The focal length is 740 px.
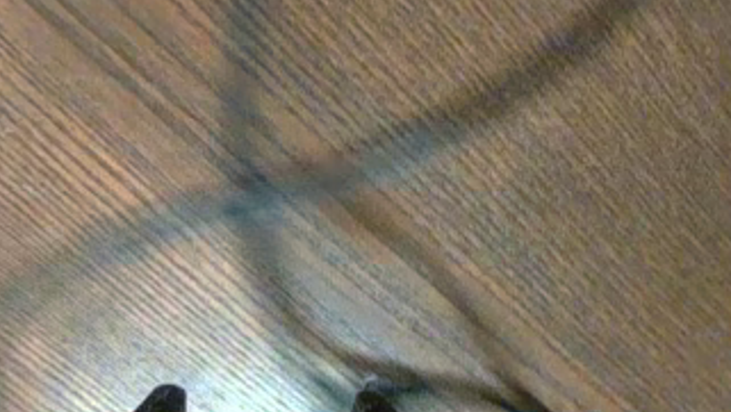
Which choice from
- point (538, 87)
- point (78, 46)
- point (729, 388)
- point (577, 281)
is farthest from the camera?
point (729, 388)

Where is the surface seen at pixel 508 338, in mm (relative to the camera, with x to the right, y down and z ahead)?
(35, 32, 188)

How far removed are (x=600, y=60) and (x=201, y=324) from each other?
0.350 feet

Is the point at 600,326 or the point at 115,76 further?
the point at 600,326

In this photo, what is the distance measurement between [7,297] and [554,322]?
0.129 m

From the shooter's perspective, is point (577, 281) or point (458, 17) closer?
point (458, 17)

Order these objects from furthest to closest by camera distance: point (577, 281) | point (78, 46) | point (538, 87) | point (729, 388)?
point (729, 388), point (577, 281), point (538, 87), point (78, 46)

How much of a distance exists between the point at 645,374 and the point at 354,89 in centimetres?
11.0

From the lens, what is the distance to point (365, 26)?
0.152 m

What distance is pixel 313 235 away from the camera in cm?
16.7

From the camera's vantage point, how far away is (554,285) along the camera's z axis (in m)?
0.185

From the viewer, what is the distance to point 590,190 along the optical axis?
0.177 meters

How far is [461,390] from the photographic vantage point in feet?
0.629

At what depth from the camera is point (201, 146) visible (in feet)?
0.505

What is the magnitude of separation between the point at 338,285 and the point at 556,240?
53 millimetres

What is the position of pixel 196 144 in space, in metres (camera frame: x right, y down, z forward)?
(-0.036, -0.013, 0.154)

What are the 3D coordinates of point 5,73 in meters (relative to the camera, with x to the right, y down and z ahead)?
(-0.072, -0.026, 0.140)

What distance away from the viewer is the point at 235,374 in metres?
0.177

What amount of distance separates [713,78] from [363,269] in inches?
3.53

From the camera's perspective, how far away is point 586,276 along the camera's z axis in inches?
7.33

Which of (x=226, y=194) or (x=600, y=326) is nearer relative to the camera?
(x=226, y=194)

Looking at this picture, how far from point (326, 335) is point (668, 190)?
0.286 ft

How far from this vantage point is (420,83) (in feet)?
0.522
